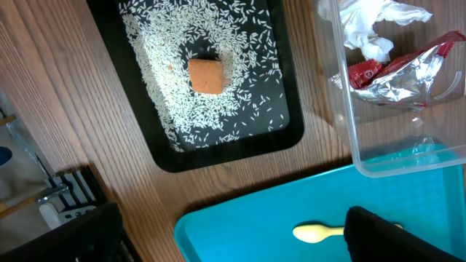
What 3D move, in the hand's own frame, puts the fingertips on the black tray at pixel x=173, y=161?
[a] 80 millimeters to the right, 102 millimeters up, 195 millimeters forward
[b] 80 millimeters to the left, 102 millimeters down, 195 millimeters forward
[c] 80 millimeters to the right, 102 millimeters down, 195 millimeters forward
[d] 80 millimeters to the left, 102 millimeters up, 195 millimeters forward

[b] 80 millimeters to the left, 102 millimeters down, 195 millimeters forward

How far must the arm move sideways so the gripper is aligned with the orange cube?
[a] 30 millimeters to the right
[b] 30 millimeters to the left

[b] 30 millimeters to the left

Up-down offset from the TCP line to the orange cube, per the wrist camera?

18 millimeters up.

